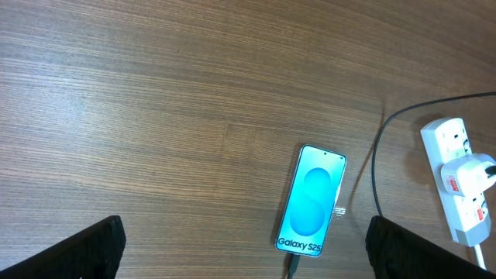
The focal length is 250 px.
Q1. From the tips of the fingers, how far forward along the approach axis is the phone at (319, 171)? Measure in cm. Return JSON.
A1. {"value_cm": 21.7}

Q2. Is the phone right of the gripper or left of it? Return JSON.
A2. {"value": "right"}

